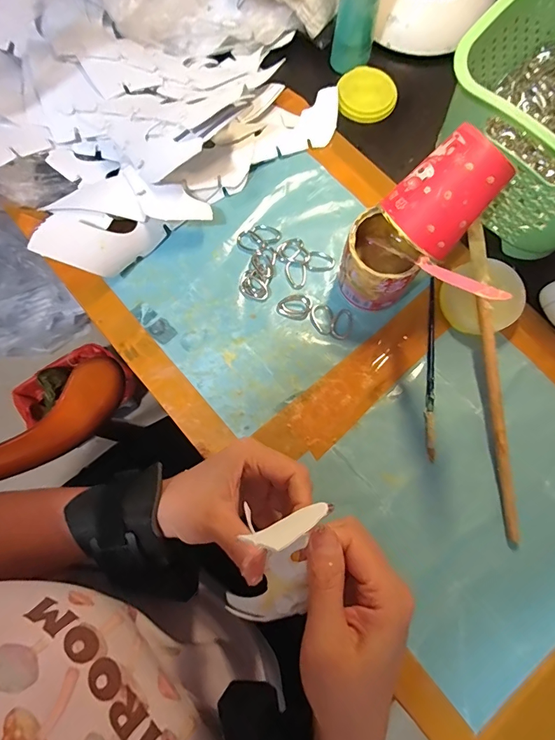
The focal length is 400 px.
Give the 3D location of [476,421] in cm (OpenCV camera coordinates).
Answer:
(17.4, 4.5, 35.3)

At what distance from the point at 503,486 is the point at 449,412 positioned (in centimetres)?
7.2

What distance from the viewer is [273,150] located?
1.342ft

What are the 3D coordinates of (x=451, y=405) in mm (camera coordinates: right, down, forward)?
(154, 32, 357)

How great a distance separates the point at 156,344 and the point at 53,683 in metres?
0.25

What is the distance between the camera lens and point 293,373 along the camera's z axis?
1.203 feet

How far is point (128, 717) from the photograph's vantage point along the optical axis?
0.21m

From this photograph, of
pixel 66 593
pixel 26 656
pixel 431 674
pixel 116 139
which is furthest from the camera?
pixel 116 139

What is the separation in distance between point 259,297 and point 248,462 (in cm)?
17.5

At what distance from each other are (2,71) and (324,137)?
32.8 centimetres

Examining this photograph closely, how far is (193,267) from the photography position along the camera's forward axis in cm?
39.6

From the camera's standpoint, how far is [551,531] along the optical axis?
0.33 meters

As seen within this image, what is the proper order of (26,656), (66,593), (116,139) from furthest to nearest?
(116,139), (66,593), (26,656)

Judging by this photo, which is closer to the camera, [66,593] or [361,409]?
[66,593]

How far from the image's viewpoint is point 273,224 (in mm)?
401

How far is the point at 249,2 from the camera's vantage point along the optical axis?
1.364 feet

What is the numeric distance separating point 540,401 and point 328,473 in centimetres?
19.9

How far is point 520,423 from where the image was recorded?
354 millimetres

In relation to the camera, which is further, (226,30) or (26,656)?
(226,30)

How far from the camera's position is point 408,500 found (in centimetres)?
33.8

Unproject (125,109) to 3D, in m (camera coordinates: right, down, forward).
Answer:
(-0.147, -0.252, 0.389)

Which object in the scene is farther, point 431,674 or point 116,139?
point 116,139

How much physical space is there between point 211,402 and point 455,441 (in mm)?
217
